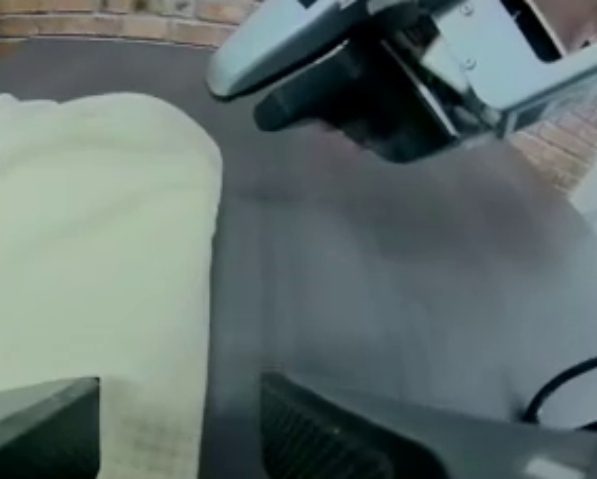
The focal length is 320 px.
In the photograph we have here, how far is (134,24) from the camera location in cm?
57.6

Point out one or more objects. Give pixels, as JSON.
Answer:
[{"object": "pants", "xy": [20, 242]}]

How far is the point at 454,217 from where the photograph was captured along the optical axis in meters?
0.361

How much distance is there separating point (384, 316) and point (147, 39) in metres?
0.755

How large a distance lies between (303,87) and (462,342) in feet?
0.662

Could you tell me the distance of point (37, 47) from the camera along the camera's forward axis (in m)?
0.466

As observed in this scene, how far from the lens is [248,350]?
17.3cm

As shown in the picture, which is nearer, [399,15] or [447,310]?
[399,15]

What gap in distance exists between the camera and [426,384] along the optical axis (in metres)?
0.197

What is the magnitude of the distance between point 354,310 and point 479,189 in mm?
333

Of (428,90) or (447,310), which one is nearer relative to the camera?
(428,90)

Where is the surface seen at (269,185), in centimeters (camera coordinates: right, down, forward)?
(-2.5, -5.0, 29.6)

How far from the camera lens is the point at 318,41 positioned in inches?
5.39

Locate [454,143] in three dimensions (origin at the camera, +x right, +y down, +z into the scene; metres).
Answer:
(0.086, -0.050, 0.173)

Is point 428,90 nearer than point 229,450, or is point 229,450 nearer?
point 229,450

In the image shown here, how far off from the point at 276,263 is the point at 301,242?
0.033m

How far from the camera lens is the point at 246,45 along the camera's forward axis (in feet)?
0.469

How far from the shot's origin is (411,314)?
0.233 metres
